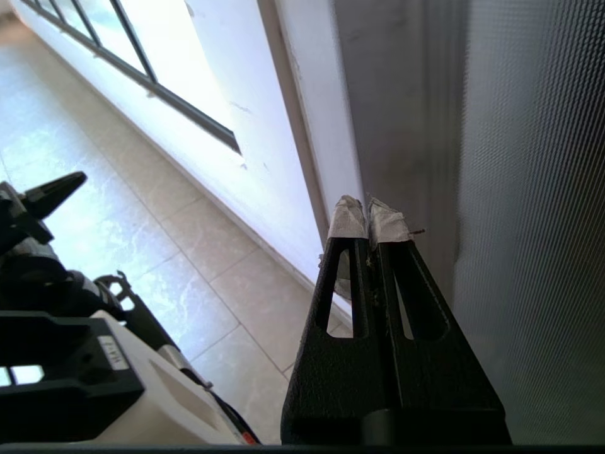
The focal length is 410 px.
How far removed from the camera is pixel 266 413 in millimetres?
1422

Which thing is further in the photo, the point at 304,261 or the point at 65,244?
the point at 65,244

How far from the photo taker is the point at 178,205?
234.6 cm

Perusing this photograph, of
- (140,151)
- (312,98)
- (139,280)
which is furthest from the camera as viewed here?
(140,151)

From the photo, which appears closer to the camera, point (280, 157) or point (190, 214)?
point (280, 157)

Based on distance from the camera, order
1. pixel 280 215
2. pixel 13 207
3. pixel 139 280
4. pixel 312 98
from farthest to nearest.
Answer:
1. pixel 139 280
2. pixel 280 215
3. pixel 312 98
4. pixel 13 207

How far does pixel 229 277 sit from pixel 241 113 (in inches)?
37.23

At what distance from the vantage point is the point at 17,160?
3.123 meters

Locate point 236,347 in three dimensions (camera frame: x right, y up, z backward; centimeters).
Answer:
(-26.2, -48.5, -164.6)

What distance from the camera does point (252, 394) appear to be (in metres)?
1.490

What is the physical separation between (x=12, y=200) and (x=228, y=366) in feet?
3.971

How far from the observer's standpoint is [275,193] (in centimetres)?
136.0

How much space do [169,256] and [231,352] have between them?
69.4 centimetres

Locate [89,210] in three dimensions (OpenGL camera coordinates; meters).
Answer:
(-1.264, 0.097, -2.511)

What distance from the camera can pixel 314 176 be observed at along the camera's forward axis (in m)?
1.111

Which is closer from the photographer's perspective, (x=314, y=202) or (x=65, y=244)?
(x=314, y=202)

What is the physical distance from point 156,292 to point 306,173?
3.932 feet

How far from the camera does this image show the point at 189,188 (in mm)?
2412

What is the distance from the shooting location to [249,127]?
1.184m

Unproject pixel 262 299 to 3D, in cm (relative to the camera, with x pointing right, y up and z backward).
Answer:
(-17.1, -31.4, -177.2)

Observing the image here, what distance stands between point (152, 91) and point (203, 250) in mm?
842

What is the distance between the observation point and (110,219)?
7.912ft

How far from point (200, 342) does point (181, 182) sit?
110.3 cm
